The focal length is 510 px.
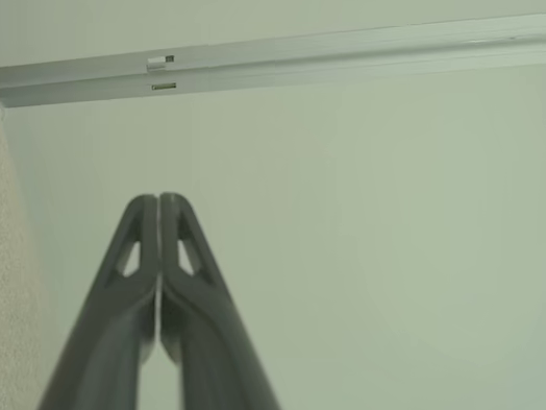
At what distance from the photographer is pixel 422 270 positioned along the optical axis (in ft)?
3.08

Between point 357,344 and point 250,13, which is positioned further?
point 357,344

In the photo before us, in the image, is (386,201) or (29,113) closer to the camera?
(29,113)

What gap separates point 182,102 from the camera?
2.357 feet

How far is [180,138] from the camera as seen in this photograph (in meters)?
0.75

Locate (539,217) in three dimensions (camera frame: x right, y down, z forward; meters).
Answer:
(0.405, 0.017, 0.914)

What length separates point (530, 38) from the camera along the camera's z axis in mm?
753

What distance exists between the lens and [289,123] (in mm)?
763

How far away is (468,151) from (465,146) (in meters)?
0.01

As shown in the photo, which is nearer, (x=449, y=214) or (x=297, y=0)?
(x=297, y=0)

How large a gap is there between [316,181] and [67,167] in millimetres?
384

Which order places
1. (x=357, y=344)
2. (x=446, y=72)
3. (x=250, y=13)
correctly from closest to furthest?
(x=250, y=13), (x=446, y=72), (x=357, y=344)

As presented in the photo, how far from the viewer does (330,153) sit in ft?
2.62

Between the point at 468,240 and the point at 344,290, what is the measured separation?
209 millimetres

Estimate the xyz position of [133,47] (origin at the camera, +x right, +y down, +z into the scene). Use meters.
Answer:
(-0.181, -0.212, 0.654)

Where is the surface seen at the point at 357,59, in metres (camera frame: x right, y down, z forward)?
(0.111, -0.196, 0.726)

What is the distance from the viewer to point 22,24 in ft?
2.00

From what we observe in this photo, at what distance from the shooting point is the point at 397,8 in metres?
0.69

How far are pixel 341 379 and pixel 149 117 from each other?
647mm

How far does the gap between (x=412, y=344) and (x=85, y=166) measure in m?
0.68

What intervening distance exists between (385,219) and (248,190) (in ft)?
0.73

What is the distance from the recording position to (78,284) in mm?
850

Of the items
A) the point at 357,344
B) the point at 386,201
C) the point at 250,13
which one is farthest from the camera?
the point at 357,344
